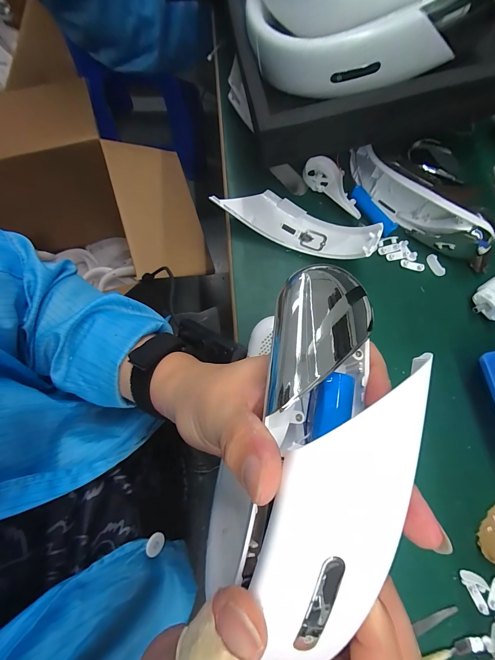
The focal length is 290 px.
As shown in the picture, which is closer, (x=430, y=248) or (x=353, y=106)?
(x=353, y=106)

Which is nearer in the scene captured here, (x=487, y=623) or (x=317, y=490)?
(x=317, y=490)

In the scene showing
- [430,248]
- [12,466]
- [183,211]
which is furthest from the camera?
[183,211]

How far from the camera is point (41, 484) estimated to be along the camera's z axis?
20.2 centimetres

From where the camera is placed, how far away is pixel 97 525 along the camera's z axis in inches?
9.76

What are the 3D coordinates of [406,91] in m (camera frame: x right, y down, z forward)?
(0.128, -0.192, 0.232)

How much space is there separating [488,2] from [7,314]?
0.488 metres

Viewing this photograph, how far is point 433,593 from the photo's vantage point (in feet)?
0.909

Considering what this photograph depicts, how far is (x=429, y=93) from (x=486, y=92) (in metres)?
0.051

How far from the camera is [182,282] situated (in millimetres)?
715

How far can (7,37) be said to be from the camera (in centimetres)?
121.8

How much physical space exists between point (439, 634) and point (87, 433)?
37.7 centimetres

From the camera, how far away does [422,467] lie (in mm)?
303

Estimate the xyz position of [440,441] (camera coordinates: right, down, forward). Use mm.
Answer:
(205, 118, 305)

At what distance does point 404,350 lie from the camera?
1.041 ft

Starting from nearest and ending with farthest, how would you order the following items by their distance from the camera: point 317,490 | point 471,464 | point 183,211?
point 317,490
point 471,464
point 183,211

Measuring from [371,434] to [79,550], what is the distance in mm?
252

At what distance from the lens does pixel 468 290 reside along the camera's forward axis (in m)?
0.335

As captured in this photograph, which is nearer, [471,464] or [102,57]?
[471,464]

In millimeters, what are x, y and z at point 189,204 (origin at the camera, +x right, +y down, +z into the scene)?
(-148, -321, 738)

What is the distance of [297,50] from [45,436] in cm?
37.8

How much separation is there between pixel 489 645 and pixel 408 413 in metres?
0.339

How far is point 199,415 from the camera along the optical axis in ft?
0.515
